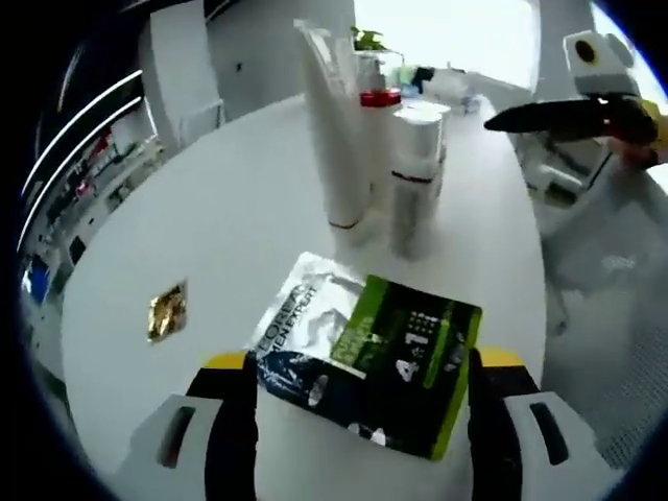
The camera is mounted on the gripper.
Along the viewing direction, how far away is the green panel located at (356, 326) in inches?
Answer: 5.9
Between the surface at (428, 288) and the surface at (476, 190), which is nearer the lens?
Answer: surface at (428, 288)
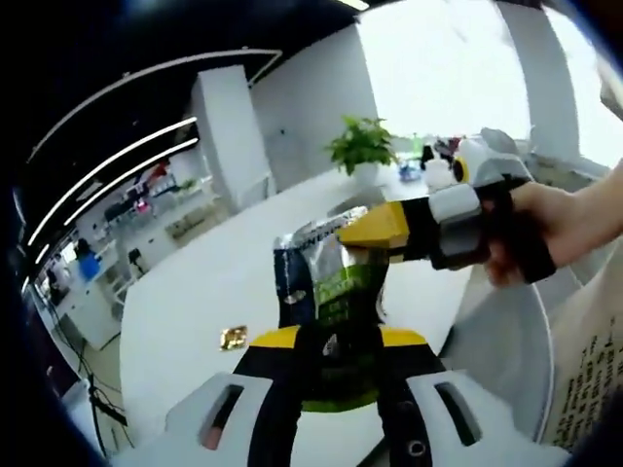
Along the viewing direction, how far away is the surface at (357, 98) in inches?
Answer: 84.1
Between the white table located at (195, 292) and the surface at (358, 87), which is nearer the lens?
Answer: white table located at (195, 292)
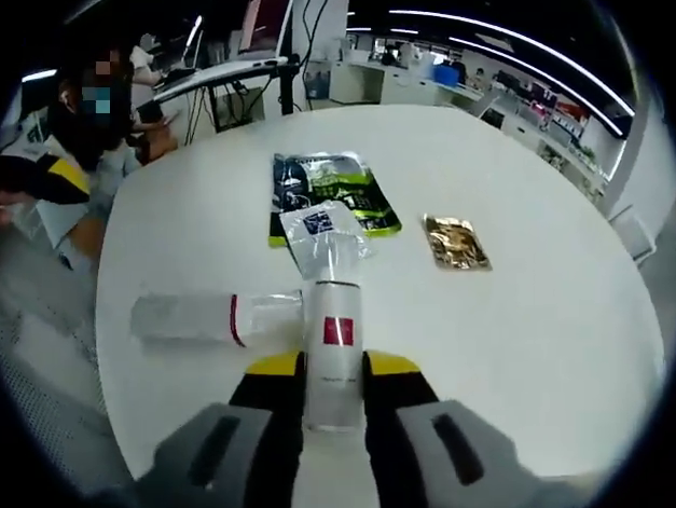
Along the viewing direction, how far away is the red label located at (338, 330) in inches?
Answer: 4.3
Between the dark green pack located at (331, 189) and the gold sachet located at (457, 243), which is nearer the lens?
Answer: gold sachet
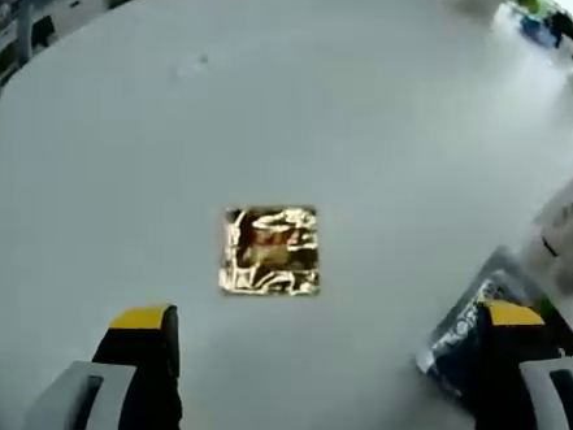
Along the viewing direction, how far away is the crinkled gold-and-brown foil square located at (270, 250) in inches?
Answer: 7.2
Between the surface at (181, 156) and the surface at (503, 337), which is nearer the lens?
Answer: surface at (503, 337)
